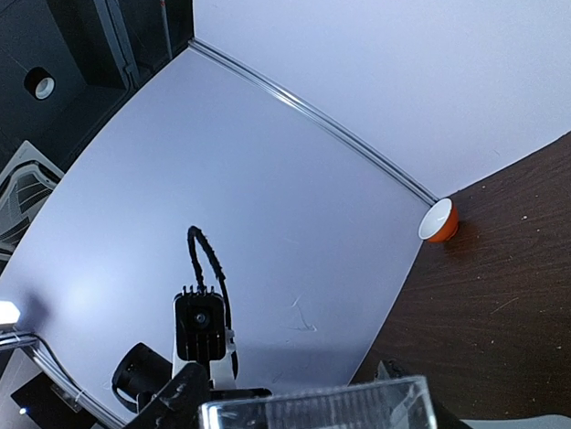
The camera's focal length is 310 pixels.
Tell me if the surface at column 33, row 259 is nearer to the camera than 13 inches. Return a boolean. -> False
Tell me if the surface at column 429, row 144 is nearer to the camera than 10 inches. Return a boolean. -> False
Tell me if the surface at column 62, row 399 is nearer to the camera than 50 inches. Return a boolean. -> True
Tell me if the surface at column 556, row 225 is nearer to the camera than 7 inches. Return a boolean. -> False
Tell me if the surface at column 474, row 224 is nearer to the camera than 20 inches. Return a boolean. -> False
Tell me if the surface at column 387, row 169 is nearer to the camera than 80 inches. Return a boolean. -> True
Does the surface at column 162, row 87 lie beyond 17 inches of the camera? Return a boolean. -> True
